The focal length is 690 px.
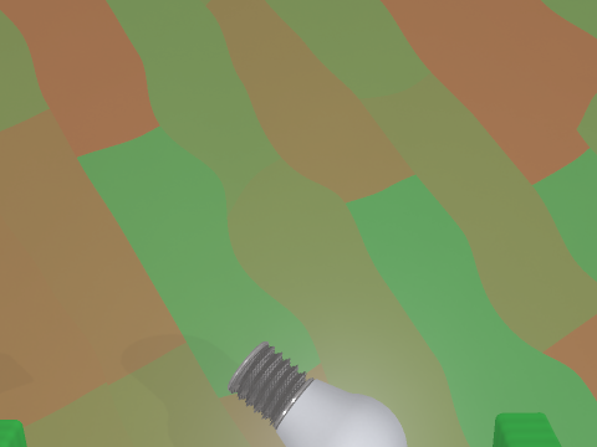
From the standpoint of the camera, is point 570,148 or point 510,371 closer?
point 510,371

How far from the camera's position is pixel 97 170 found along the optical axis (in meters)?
0.220

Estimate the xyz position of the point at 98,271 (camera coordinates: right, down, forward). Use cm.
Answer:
(-6.0, 1.4, 20.8)

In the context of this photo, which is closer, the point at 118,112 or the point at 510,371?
the point at 510,371

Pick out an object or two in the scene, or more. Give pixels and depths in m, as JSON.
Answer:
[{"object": "bulb", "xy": [311, 406], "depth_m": 0.170}]

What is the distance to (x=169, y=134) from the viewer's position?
22.4 centimetres

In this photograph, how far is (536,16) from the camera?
0.238 meters

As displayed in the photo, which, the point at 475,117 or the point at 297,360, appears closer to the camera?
the point at 297,360

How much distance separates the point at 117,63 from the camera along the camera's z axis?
0.766ft

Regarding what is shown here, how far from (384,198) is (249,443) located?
8.4cm

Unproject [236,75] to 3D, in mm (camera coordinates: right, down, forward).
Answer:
(-21, -50, 231)

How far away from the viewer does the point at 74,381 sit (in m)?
0.197

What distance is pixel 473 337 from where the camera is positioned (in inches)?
7.84

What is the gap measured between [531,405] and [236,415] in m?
0.083

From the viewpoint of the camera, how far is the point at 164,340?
0.657ft

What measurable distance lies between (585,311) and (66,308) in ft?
0.503

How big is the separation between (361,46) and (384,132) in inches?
1.33

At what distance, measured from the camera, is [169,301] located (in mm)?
204
